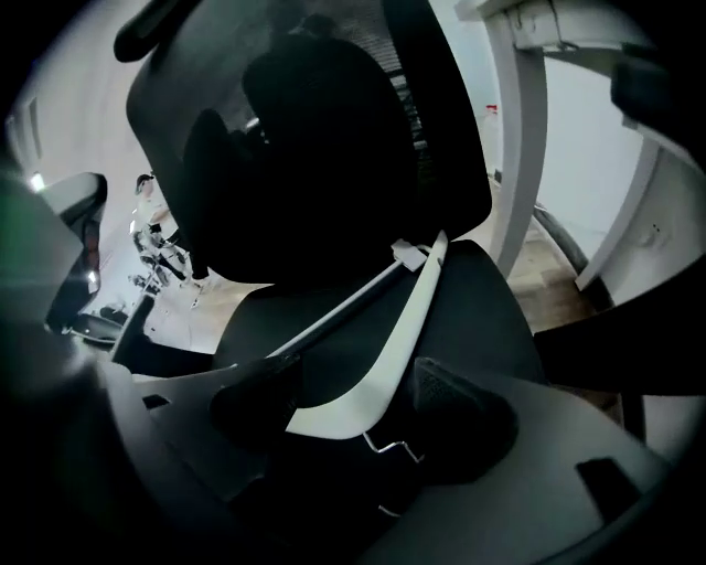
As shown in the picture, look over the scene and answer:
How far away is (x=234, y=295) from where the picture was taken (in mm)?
1311

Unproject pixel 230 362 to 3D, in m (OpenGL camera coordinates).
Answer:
(-0.214, -0.147, -0.230)

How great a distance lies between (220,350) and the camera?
25.9 centimetres

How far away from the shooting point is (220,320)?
1182 millimetres

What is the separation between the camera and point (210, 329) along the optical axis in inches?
46.03

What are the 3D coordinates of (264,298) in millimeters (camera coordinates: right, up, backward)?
(-177, -43, -303)

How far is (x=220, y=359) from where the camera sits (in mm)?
243

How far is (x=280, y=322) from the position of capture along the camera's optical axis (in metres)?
0.243

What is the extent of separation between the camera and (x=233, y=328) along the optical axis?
0.937ft

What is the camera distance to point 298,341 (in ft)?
0.617
